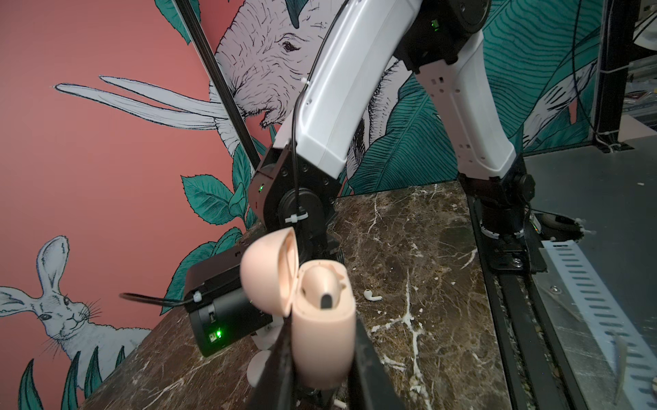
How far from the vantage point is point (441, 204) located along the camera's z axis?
0.573m

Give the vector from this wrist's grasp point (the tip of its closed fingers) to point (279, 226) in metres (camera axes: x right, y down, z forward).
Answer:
(-0.033, -0.030, 0.088)

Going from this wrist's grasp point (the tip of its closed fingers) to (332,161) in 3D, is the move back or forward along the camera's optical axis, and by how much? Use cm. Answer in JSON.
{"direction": "forward", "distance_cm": 9.7}

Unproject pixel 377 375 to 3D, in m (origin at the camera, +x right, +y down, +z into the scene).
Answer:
(0.016, 0.047, 0.065)

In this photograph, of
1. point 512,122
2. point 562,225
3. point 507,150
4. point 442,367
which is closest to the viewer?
point 442,367

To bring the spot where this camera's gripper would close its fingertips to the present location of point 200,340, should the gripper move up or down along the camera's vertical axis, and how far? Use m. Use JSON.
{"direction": "down", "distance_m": 0.049}

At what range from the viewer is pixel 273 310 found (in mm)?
79

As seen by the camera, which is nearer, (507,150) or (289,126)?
(289,126)

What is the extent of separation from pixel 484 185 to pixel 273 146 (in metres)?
0.342

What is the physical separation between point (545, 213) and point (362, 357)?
1.807 ft

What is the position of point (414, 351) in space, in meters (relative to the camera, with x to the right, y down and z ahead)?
(0.129, 0.200, 0.320)

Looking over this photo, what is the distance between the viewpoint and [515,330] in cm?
30.0

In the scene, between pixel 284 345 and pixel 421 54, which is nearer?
pixel 284 345

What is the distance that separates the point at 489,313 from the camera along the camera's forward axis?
327 mm

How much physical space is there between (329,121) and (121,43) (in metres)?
0.780

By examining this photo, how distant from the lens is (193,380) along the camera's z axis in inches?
16.02

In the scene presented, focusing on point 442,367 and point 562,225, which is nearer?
point 442,367

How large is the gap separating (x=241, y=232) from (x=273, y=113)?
44.0 cm

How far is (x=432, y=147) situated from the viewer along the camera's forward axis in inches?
27.57

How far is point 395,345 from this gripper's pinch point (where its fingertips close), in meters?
0.306

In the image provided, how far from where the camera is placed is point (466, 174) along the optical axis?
1.232ft

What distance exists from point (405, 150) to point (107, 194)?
2.693 ft

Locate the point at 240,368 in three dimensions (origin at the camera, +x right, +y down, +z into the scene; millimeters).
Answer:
(-138, 273, 394)

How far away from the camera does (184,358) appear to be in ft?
1.497

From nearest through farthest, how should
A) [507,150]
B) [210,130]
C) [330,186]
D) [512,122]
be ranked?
1. [330,186]
2. [507,150]
3. [512,122]
4. [210,130]

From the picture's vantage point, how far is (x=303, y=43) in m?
0.698

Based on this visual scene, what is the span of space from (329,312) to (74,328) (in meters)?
0.709
